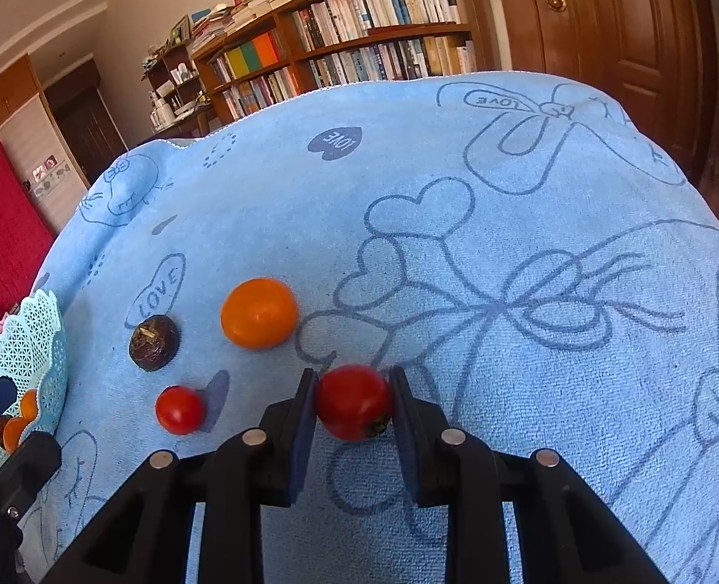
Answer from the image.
Estimate, in the real 3D scene, the distance from the spot at (249, 245) to the spot at (472, 548). No need to be exact. Reply in plain English. -> That's roughly 231mm.
camera to the spot at (472, 548) distance pls
No need to be exact. Reply in plain English. -> About 41mm from the camera.
What's the spatial distance between the spot at (353, 506) and the spot at (371, 560)? No need to be exact. Reply in plain English. -> Roughly 24mm in a straight line.
In terms of distance to the camera, which is greater: the spot at (482, 189) or the spot at (371, 560)? Reply in plain English. -> Looks like the spot at (482, 189).
Of the spot at (148, 529) and the spot at (249, 245), is the latter farther from the camera? -> yes
